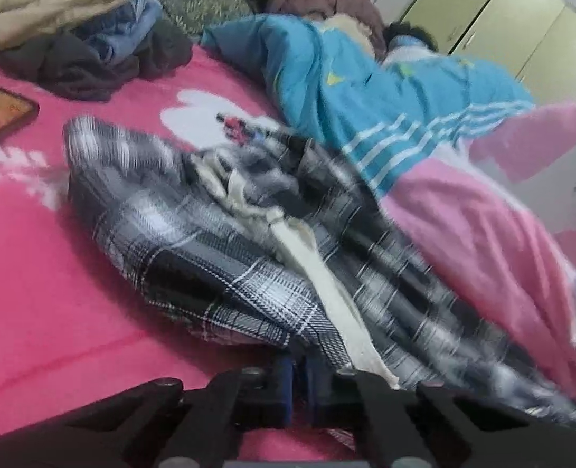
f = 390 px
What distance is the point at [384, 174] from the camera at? 441mm
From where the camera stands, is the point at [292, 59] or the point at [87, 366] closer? the point at [87, 366]
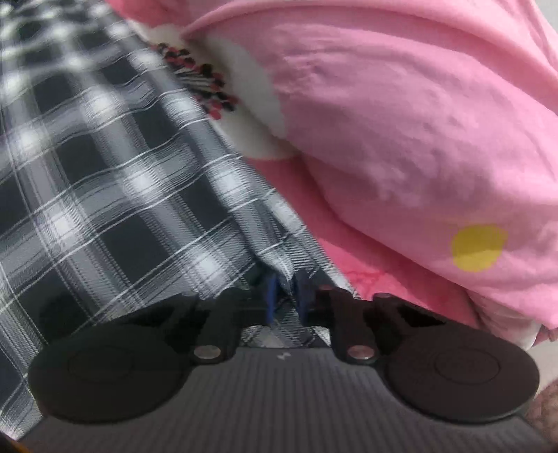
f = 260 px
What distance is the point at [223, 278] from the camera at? 135mm
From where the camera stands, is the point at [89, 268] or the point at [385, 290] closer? the point at [89, 268]
